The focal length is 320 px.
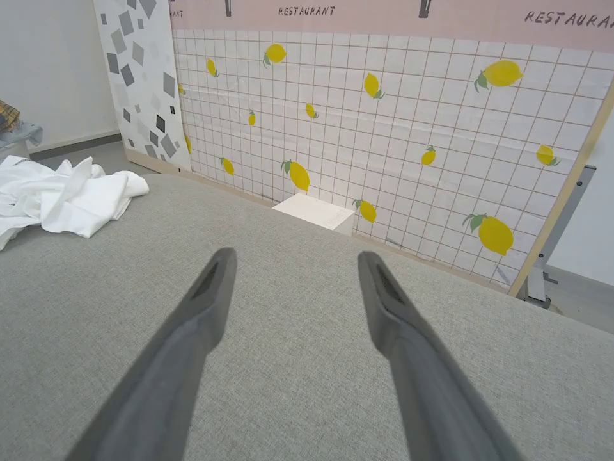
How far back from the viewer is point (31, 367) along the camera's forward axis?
24.3cm

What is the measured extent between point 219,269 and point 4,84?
2.060 meters

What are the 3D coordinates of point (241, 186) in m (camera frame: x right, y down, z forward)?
(-0.261, -0.175, 1.246)

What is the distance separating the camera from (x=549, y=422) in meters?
0.238

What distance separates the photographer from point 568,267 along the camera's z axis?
920 mm

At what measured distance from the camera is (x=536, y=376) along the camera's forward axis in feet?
0.907

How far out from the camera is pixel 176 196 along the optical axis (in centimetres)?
53.9

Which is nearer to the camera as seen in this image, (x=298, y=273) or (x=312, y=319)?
(x=312, y=319)

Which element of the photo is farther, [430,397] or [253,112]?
[253,112]

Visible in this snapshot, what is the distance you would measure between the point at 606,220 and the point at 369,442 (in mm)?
956

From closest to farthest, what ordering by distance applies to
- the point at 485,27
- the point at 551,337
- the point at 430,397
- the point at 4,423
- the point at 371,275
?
the point at 430,397 → the point at 371,275 → the point at 4,423 → the point at 551,337 → the point at 485,27

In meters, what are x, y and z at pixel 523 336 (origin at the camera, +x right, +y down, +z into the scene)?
(0.211, 0.104, 0.319)

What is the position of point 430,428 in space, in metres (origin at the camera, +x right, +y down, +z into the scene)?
(0.023, 0.037, 0.061)

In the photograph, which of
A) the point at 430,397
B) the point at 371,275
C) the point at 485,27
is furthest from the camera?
the point at 485,27

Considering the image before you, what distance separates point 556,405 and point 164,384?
1.020 ft

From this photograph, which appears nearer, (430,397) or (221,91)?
(430,397)

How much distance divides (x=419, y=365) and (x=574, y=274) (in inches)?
44.33

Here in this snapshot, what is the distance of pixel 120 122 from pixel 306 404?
5.691 feet

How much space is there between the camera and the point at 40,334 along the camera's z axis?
268 mm

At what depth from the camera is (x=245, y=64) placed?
3.289 ft

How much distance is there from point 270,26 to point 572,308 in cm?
118.6

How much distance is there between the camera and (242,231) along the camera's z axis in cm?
44.0

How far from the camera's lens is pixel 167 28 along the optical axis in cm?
110.8
